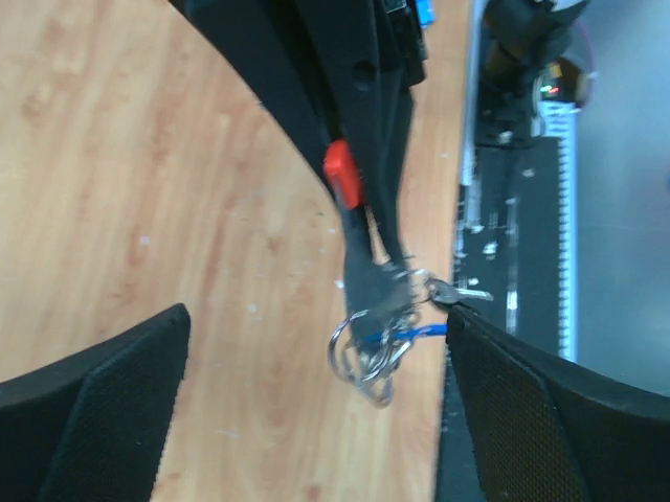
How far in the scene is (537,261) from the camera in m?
0.508

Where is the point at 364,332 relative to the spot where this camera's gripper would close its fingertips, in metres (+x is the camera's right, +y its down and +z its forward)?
(0.016, 0.006, -0.004)

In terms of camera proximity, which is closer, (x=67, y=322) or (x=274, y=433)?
(x=274, y=433)

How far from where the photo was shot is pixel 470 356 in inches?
4.80

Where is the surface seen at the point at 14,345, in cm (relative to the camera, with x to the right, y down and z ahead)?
(-35.8, 10.6, 48.5)

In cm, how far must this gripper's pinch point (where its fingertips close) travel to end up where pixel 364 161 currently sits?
5.7

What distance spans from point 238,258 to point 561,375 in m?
0.453

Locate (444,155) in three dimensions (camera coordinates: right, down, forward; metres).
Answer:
(0.131, -0.115, 0.549)

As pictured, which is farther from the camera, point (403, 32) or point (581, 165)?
point (581, 165)

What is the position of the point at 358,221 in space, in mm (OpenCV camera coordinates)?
(9, -11, 175)

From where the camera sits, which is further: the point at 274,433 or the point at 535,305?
the point at 535,305

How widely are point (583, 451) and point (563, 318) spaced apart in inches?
18.48

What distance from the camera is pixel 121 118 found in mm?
569

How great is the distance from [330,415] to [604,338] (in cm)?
30.0

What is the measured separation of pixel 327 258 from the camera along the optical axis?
1.683ft

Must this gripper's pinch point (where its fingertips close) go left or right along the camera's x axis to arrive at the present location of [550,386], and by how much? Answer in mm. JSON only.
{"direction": "right", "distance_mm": 46}

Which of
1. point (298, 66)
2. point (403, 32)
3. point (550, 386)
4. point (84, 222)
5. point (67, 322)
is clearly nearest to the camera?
point (550, 386)

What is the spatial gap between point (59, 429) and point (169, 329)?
5.2 cm

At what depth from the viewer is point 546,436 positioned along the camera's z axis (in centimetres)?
8.1

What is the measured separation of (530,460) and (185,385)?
0.445 meters

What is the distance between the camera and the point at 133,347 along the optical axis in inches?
4.00

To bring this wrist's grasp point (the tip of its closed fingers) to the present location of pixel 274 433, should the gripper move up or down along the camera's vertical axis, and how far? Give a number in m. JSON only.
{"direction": "down", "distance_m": 0.167}

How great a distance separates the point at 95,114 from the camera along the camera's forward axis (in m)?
0.572

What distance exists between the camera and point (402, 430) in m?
0.459

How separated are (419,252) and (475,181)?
0.370 feet

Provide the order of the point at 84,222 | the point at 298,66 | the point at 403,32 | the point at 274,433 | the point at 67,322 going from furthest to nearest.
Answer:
the point at 84,222 > the point at 67,322 > the point at 274,433 > the point at 403,32 > the point at 298,66

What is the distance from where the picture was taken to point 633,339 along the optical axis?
19.02 inches
